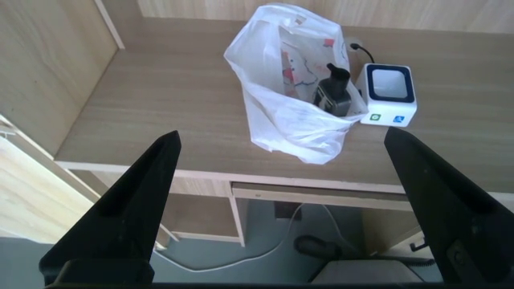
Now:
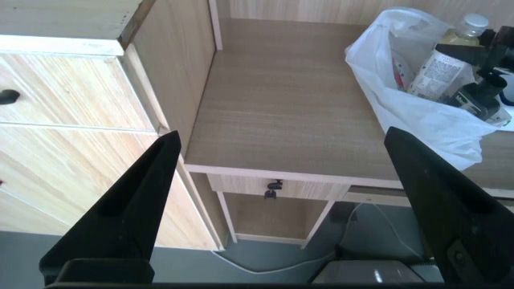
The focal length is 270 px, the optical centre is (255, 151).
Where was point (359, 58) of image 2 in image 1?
[243, 54]
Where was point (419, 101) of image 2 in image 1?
[272, 95]
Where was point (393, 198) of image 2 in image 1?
[279, 193]
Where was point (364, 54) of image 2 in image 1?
[249, 50]
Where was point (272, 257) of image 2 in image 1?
[212, 254]
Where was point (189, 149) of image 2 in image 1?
[63, 146]
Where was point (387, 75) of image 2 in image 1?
[274, 71]
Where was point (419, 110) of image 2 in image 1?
[273, 104]
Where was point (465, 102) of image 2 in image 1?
[323, 96]
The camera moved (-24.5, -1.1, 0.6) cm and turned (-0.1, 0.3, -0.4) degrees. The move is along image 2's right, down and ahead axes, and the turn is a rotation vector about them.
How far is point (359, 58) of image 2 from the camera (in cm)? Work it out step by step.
Match in image 1: (243, 54)
Lens distortion: small
Without the rotation = (243, 54) rotated by (0.1, -0.3, 0.4) degrees = (242, 53)
Shift in x = 242 - 359 = -117 px
Pixels from centre = 242 - 255 = -13 px
Depth = (focal length * move right - pixels from centre * move ahead) / shift = (270 * (-24.5) - (-13) * 0.6) / (-117) = (-6615 - (-7.8)) / (-117) = -6607.2 / (-117) = 56.5 cm
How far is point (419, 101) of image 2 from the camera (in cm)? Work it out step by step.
Match in image 1: (272, 95)
Lens distortion: small
Without the rotation = (272, 95) rotated by (0.1, -0.3, 0.4) degrees = (271, 95)
Shift in x = 271 - 419 = -148 px
Pixels from centre = 271 - 255 = 16 px
Depth = (focal length * move right - pixels from centre * move ahead) / shift = (270 * (-24.5) - 16 * 0.6) / (-148) = (-6615 - 9.6) / (-148) = -6624.6 / (-148) = 44.8 cm
